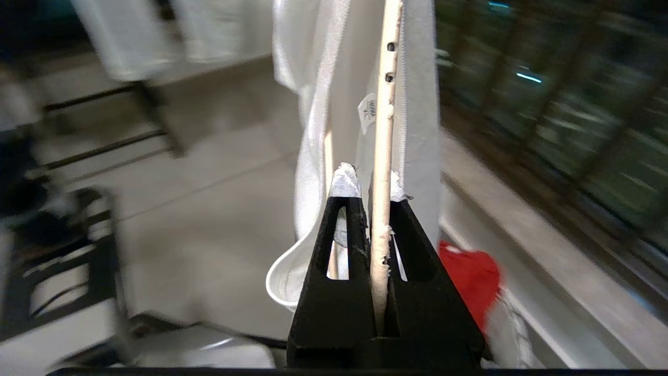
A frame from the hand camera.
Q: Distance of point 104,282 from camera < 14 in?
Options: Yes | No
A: No
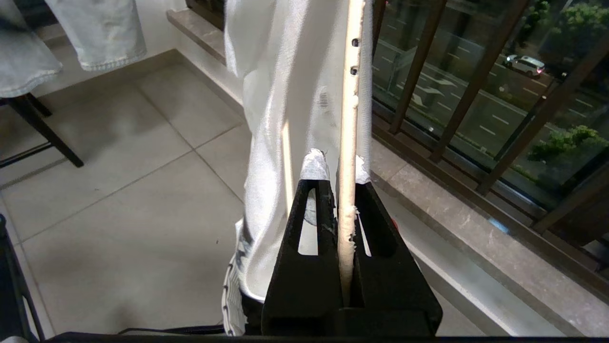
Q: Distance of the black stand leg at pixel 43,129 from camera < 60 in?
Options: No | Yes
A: Yes
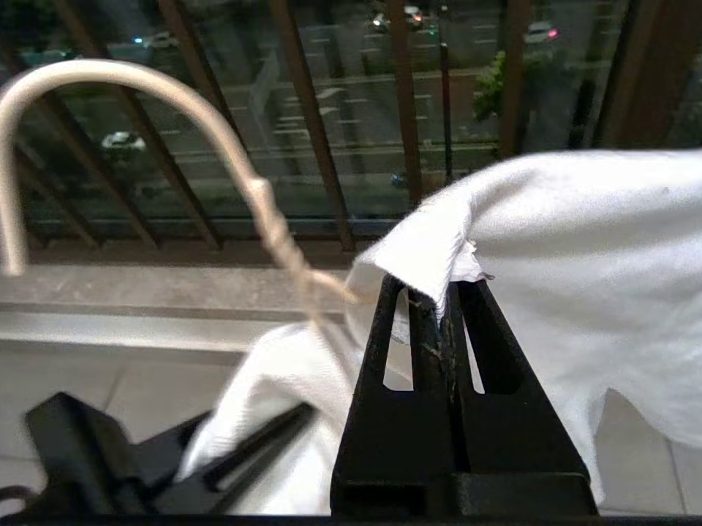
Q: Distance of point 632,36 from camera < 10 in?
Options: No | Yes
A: No
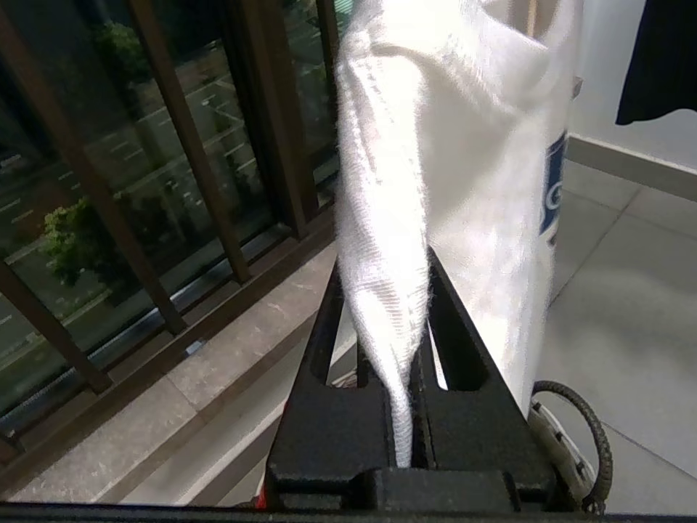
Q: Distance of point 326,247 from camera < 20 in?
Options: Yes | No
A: No
